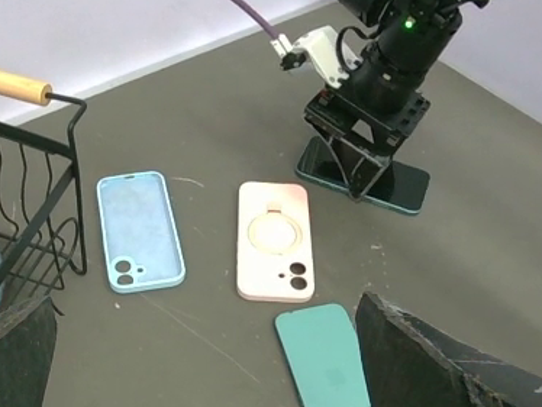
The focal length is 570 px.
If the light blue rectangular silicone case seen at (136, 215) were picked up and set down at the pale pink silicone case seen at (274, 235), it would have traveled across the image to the right.
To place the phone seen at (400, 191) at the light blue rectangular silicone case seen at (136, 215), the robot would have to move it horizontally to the left in the image.
